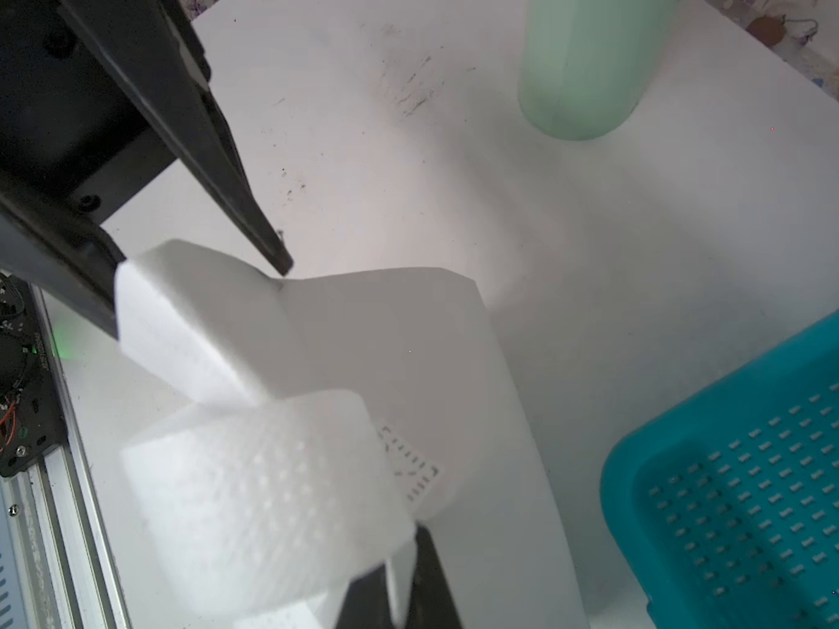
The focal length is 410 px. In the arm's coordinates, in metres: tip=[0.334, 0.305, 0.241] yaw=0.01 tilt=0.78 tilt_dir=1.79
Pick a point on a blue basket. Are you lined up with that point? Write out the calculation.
Blue basket: pixel (787, 501)
Spot straight below the gripper: (455, 478)
Gap right in the picture ≈ 0.216 m
Gap up in the picture ≈ -0.009 m
Picture right, in the arm's axes = (cos(yaw), sin(yaw)) = (cos(0.01), sin(0.01)) = (1.000, 0.010)
Picture up, in the arm's axes = (-sin(yaw), cos(yaw)) = (-0.010, 1.000)
Move = gap right * picture right + gap up * picture up = 0.216 * (1.000, 0.010) + (-0.009) * (-0.010, 1.000) = (0.216, -0.007) m
New position = tip + move = (0.334, 0.305) + (0.216, -0.007) = (0.550, 0.298) m
Distance to move = sqrt(0.216^2 + (-0.007)^2) = 0.216 m
Lined up (within 0.02 m)? 0.216 >= 0.02, so no
